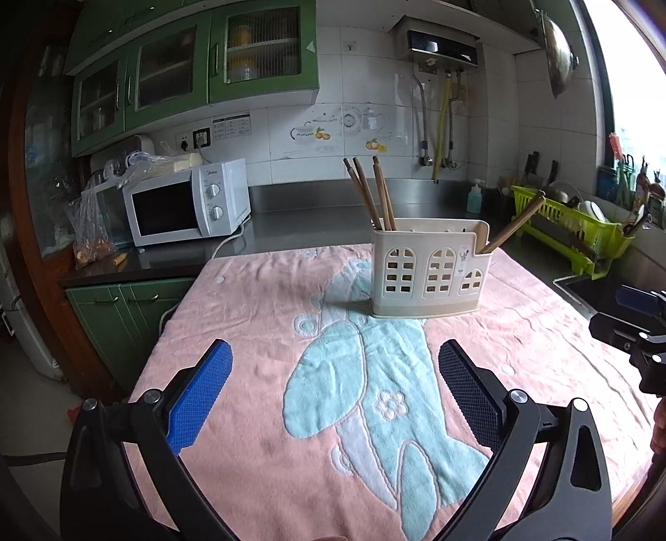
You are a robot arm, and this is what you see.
3D distance between the white microwave near (187,206) and the dark counter near (308,221) (m): 0.44
real distance the spot at pixel (439,195) to the spot at pixel (304,393) (m): 1.18
depth at the dark counter near (308,221) (m): 0.93
estimated depth of the spot at pixel (505,443) (m): 0.05
closer to camera (the white microwave near (187,206) vs the spot at pixel (157,435)): spot at pixel (157,435)
camera-to-spot at pixel (346,487) distance (m): 0.17
nearer the camera, the spot at pixel (304,393) or the spot at pixel (439,195): spot at pixel (304,393)
far object the spot at pixel (383,366) vs the spot at pixel (492,318): spot at pixel (492,318)
